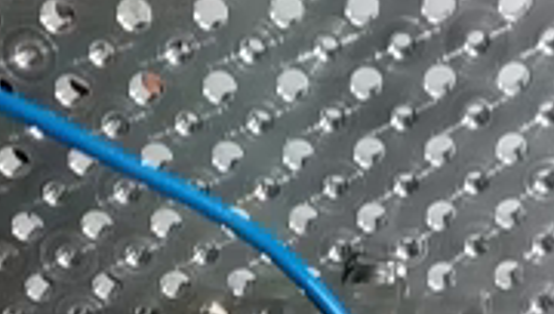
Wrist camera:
How much farther from the camera is the point at (109, 269) than the point at (493, 16)? [centimeters] Leave out the unit.
=> 3.8
what depth is the point at (337, 130) at
[centimeters] Leave out the unit.
=> 25.9
Can you estimate how far the point at (16, 213) is from the point at (158, 44)? [centimeters] Leave out the unit.
=> 6.7
